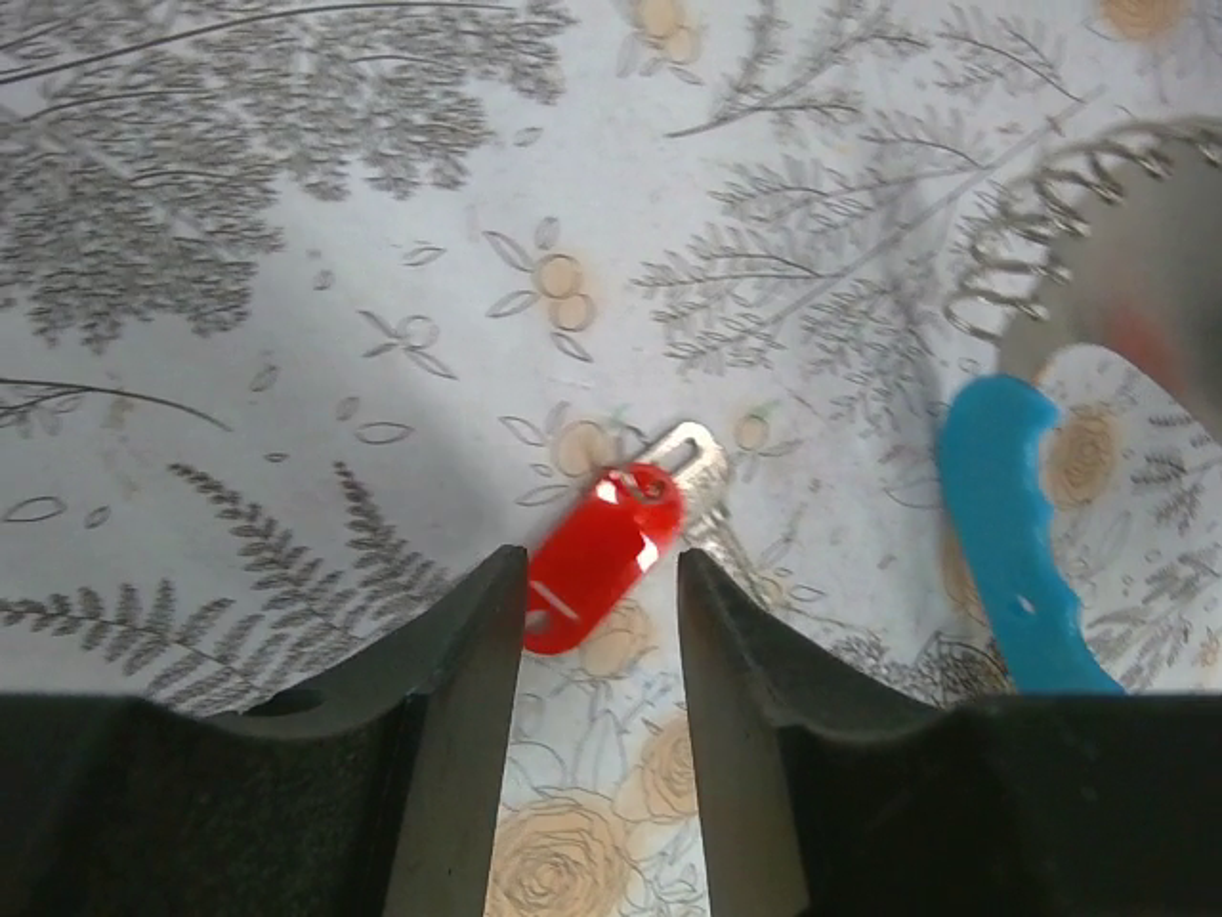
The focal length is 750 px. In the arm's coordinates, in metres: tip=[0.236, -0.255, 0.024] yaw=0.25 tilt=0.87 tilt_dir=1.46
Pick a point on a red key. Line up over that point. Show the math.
Red key: at (625, 524)
Going straight down, the gripper lands at: (579, 552)
Error right in the image ≈ 0.010 m
Error up in the image ≈ 0.006 m
Image right, in the arm's axes = (cos(yaw), sin(yaw)) = (cos(0.25), sin(0.25)) = (0.969, 0.247)
Image up, in the arm's axes = (-sin(yaw), cos(yaw)) = (-0.247, 0.969)
Move = error right · image right + error up · image up = 0.010 · (0.969, 0.247) + 0.006 · (-0.247, 0.969) = (0.008, 0.008) m
New position = tip + move = (0.236, -0.255) + (0.008, 0.008) = (0.244, -0.247) m
Length of the move = √(0.008² + 0.008²) = 0.011 m
Lined up to begin with (within 0.02 m)? 0.011 < 0.02, so yes
